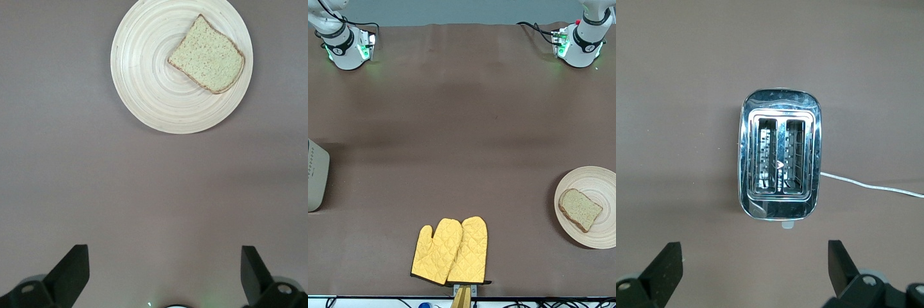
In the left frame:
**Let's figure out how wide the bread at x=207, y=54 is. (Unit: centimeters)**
14.2 centimeters

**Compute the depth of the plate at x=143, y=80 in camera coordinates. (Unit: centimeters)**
57.9 centimeters

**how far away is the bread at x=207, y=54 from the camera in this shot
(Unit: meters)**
0.547 meters

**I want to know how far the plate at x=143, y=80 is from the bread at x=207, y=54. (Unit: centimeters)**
14.9 centimeters

